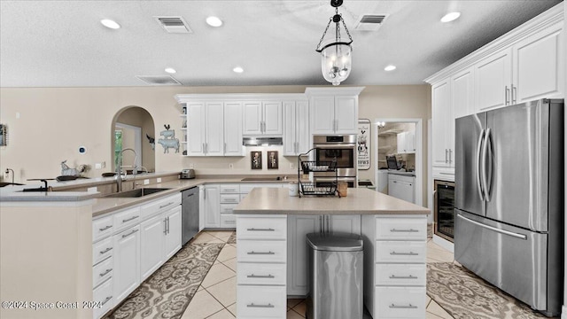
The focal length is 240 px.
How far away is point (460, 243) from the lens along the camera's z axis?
2.78 meters

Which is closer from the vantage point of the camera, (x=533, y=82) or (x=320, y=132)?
(x=533, y=82)

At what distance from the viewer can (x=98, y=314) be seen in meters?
1.79

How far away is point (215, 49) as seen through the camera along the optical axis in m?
3.24

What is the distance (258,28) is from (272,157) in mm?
2607

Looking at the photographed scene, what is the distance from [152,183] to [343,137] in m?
3.25

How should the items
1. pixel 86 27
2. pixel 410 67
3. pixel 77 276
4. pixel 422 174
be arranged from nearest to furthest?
pixel 77 276, pixel 86 27, pixel 410 67, pixel 422 174

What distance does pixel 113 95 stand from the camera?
493cm

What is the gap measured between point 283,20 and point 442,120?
2.58 meters

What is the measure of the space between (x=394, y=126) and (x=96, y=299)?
738 cm

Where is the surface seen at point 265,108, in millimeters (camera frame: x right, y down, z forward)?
(-345, -969, 4492)

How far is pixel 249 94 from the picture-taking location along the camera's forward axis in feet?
14.7

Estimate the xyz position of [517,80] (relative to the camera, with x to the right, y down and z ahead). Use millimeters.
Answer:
(2324, -786, 2342)

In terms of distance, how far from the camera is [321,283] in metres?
1.74

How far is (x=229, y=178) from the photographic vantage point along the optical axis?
4844mm

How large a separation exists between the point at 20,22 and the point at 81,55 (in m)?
0.84

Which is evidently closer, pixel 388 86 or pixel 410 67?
pixel 410 67

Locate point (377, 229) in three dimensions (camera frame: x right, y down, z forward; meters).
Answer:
(0.70, 0.51, 1.74)

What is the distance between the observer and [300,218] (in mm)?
2090

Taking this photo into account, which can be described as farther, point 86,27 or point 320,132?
point 320,132

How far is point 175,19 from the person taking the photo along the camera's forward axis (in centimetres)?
253

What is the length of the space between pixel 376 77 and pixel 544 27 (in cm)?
244

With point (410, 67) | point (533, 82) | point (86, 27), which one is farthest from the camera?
point (410, 67)
